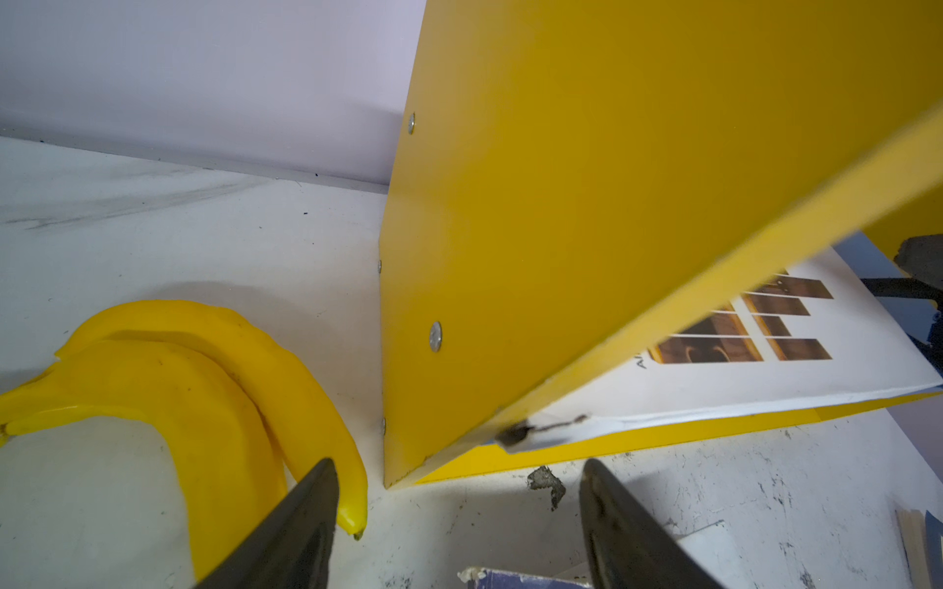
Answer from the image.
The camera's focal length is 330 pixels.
Depth of the white book from the viewer in centimeters? Leave out the unit.
16

Is it a move to the right to line the TCP up with the white book?
Yep.

What's the distance from the claw tips to the yellow banana near (270, 373) in centimeters? Leave out the unit.
13

